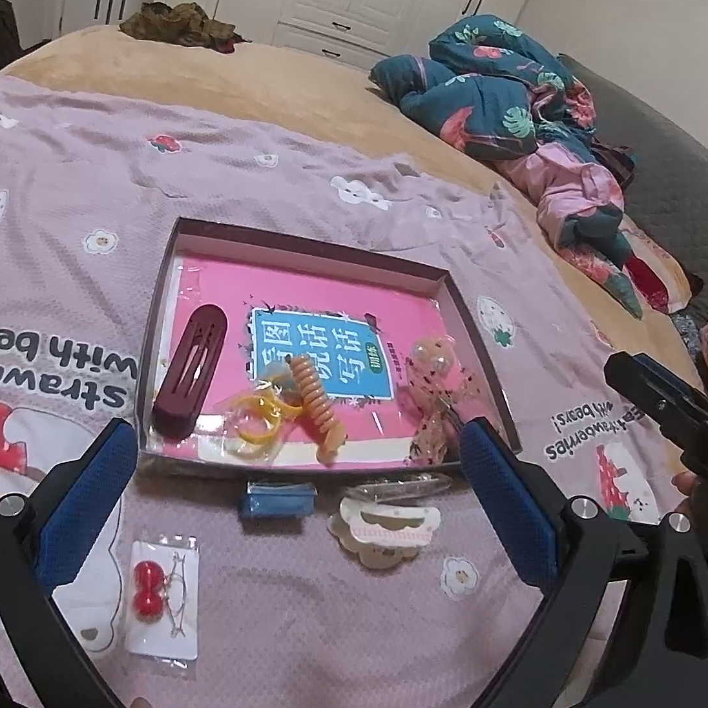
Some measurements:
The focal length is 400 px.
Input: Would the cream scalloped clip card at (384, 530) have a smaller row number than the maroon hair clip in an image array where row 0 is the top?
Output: no
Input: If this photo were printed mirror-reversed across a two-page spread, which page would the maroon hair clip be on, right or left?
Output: right
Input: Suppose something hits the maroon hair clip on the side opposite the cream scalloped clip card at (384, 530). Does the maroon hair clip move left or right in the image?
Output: right
